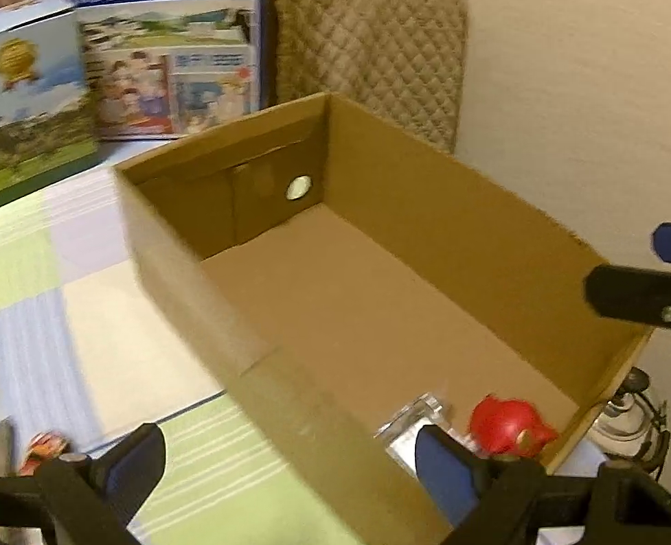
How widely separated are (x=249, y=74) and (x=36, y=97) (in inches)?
9.44

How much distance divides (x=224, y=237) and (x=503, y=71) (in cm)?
65.6

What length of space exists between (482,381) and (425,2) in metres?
0.661

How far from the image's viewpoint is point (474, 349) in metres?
0.412

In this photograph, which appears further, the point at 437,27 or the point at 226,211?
the point at 437,27

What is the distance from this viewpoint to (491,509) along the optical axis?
0.077 m

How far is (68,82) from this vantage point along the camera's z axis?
47.3cm

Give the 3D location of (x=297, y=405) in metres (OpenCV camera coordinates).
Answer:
(-0.018, 0.063, 0.240)

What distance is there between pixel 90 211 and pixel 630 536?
0.549m

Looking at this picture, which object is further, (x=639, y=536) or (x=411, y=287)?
(x=411, y=287)

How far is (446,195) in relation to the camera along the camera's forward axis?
397 mm

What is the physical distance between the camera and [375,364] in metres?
0.396

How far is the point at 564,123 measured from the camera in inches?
31.24

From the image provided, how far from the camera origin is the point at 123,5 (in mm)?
481

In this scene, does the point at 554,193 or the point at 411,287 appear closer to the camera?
the point at 411,287

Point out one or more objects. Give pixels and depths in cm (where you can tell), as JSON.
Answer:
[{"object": "red toy", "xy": [508, 423]}, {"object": "open cardboard box", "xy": [196, 285], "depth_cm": 27.5}, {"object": "clear plastic packet", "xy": [408, 423]}]

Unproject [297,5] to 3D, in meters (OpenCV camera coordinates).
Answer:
(-0.045, -0.365, 0.637)

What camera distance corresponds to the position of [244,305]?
0.431m
